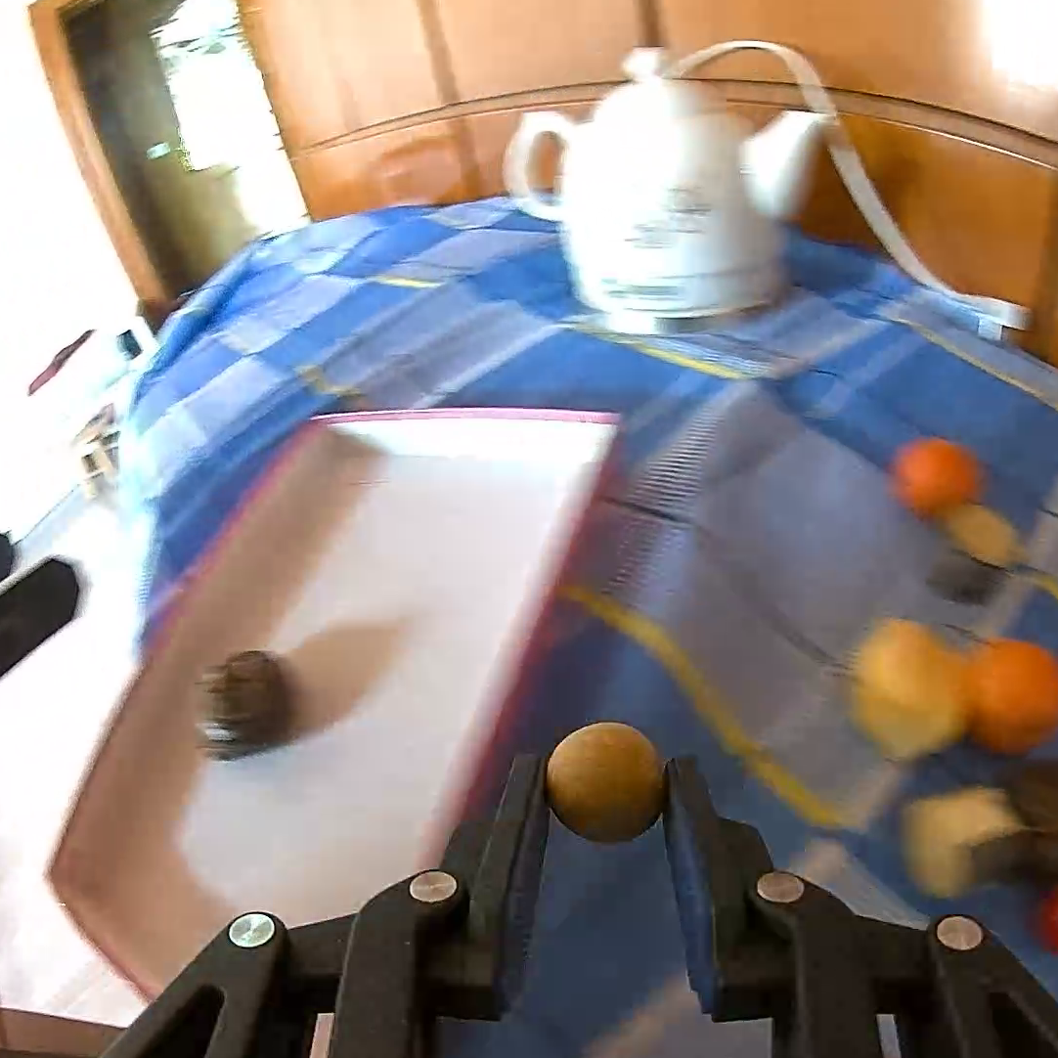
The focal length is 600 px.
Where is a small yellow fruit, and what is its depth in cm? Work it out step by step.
Pixel: (603, 769)
Edges: (604, 722), (604, 842)
Apparent size = 842 − 722 = 120 px
True size ≈ 2.3 cm
Distance = focal length × true size ÷ apparent size = 600 × 2.3 ÷ 120 = 11.5 cm
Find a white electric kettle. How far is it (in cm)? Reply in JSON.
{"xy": [674, 204], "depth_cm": 29.6}
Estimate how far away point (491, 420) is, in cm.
28.6
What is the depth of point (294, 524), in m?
0.302
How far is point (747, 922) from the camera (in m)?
0.074
